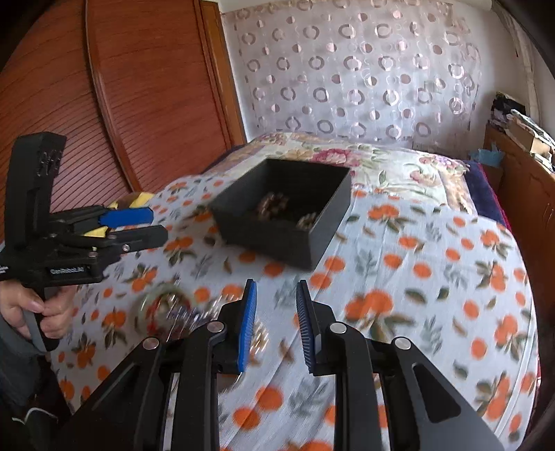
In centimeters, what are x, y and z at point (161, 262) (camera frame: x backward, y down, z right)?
(-25.4, 3.8, -15.3)

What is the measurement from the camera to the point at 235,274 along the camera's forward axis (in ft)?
0.727

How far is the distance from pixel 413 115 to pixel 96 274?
6.873ft

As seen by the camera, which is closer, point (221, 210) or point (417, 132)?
point (221, 210)

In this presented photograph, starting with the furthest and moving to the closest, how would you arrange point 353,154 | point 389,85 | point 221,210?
1. point 389,85
2. point 353,154
3. point 221,210

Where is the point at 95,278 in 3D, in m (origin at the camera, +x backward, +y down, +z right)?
(-0.097, 0.028, -0.115)

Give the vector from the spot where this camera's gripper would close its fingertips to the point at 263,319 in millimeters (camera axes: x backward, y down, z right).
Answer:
(-48, 38, -12)

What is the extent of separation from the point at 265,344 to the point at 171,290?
12.6 cm

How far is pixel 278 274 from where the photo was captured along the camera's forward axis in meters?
0.212

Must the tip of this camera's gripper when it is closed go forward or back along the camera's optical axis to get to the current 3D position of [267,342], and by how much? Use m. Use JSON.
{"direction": "forward", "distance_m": 0.031}

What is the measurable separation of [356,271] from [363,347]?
141mm

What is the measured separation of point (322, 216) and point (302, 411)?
0.522ft

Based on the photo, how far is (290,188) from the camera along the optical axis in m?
0.302

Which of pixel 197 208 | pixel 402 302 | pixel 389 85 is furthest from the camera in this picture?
pixel 389 85

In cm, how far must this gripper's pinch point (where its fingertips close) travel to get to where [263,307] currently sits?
6.6

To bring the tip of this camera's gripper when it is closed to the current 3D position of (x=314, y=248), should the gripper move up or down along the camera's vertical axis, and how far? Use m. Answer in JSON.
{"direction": "up", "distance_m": 0.024}

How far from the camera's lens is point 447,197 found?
2.165 ft

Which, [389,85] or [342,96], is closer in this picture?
[389,85]

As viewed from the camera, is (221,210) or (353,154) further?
(353,154)

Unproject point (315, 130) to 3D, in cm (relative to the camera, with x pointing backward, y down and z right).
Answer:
(-189.8, -101.6, 38.0)

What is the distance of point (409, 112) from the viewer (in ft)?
4.466

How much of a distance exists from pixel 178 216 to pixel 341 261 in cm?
26.9

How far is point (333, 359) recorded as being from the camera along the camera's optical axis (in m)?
0.066

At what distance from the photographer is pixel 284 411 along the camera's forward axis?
0.373ft

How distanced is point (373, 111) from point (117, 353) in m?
2.097

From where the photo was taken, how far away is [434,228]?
216 mm

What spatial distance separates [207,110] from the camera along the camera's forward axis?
3.453 ft
